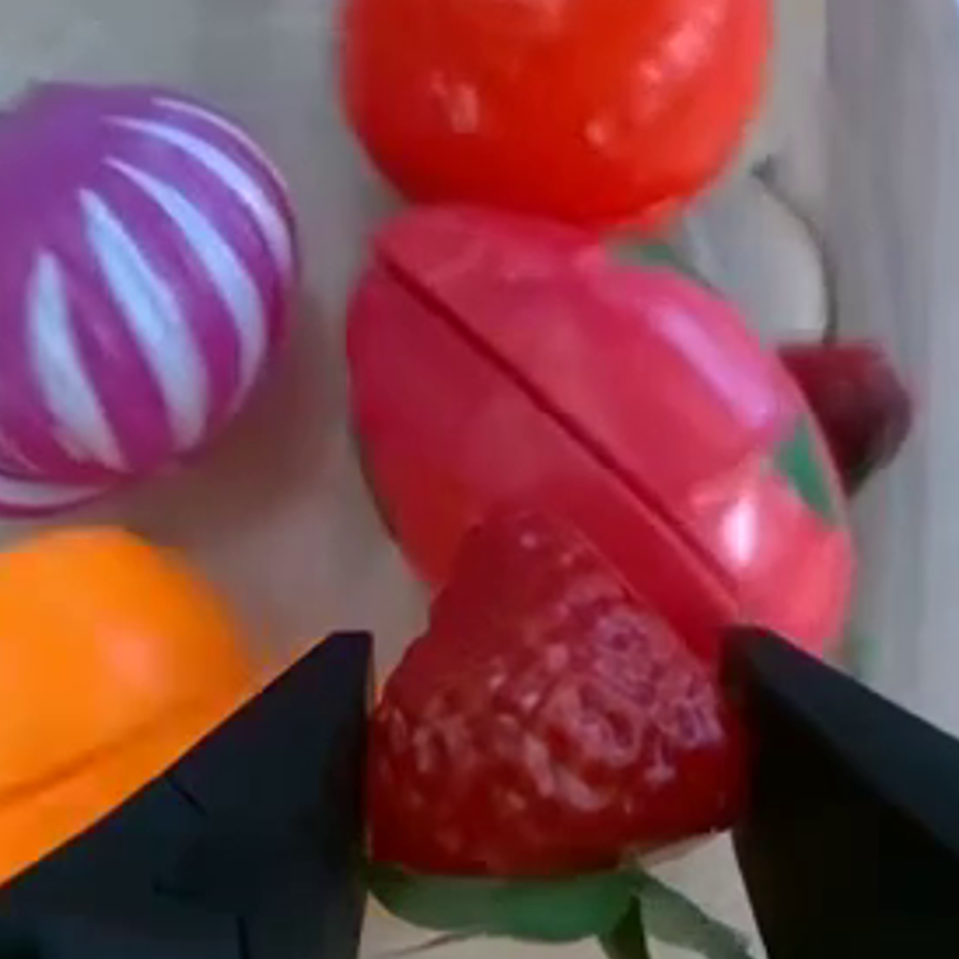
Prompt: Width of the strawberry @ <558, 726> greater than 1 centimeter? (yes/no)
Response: yes

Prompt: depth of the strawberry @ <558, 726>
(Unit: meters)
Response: 0.087 meters

